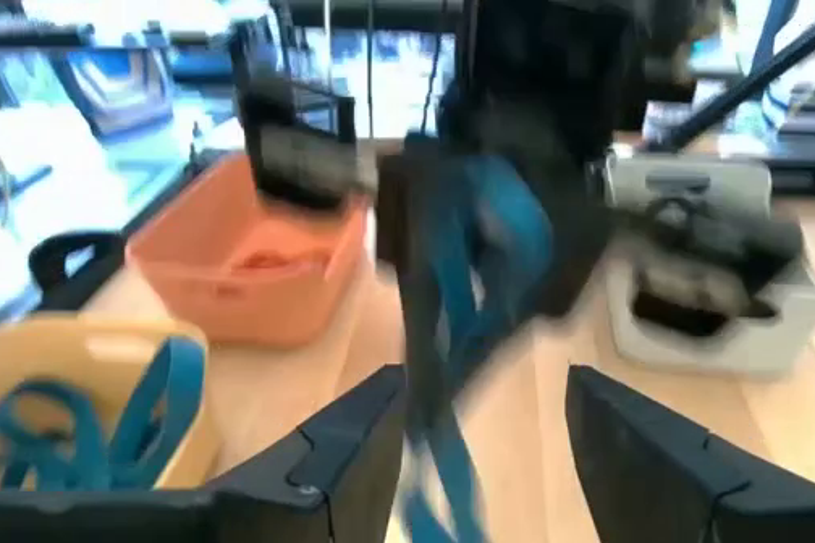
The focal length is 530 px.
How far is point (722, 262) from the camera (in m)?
0.168
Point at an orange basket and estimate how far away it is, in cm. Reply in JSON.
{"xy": [246, 285], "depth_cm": 35.4}
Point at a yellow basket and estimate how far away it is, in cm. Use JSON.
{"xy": [91, 353], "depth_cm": 32.1}
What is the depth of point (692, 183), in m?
0.477
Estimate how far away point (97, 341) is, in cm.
31.7
